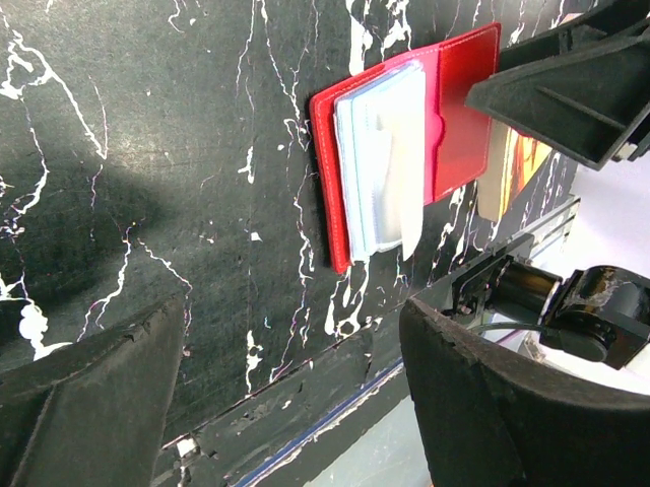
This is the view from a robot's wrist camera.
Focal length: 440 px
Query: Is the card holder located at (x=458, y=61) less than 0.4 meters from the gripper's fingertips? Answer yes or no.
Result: yes
